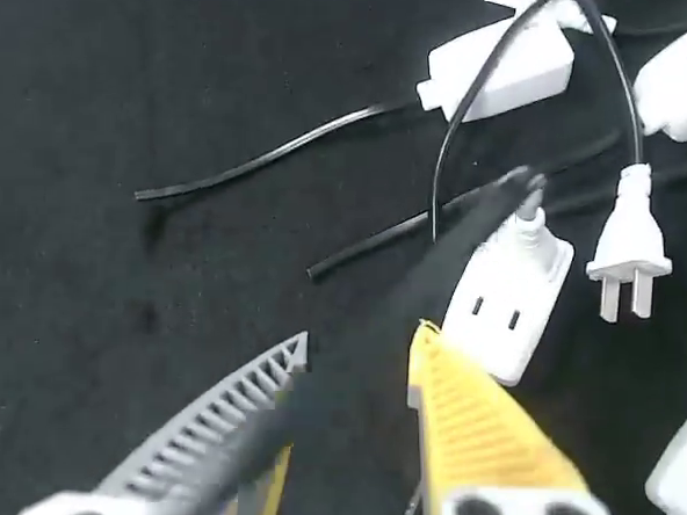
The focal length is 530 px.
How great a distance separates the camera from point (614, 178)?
0.196m

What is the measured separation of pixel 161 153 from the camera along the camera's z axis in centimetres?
25.3

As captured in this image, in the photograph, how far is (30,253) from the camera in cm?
25.2

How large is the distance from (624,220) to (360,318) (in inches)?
3.79

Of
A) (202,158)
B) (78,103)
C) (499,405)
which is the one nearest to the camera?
(499,405)

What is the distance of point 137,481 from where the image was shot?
0.080 m

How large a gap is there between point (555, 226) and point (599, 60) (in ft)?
0.245

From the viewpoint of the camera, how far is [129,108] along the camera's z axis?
268mm

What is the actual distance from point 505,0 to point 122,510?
225 millimetres

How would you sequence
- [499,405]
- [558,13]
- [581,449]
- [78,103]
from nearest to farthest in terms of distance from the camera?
[499,405]
[581,449]
[558,13]
[78,103]

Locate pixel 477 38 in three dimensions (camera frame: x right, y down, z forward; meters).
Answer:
(0.052, -0.085, 0.206)

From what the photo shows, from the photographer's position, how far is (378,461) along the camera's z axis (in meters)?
0.183

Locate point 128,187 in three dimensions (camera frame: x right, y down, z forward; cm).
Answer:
(-10.3, -3.3, 25.1)

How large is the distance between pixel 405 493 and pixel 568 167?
0.434ft

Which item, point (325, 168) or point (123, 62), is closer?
point (325, 168)

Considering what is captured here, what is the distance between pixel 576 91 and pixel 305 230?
0.122m

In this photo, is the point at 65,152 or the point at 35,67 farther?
the point at 35,67

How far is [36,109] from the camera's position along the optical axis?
284 mm

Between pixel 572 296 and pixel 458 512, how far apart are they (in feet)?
0.425

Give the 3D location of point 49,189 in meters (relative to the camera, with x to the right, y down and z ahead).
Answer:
(-0.147, -0.034, 0.263)

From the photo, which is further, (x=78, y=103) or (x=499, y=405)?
(x=78, y=103)

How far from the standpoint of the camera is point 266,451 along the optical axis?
9.3 cm

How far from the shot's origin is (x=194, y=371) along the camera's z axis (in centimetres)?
21.1
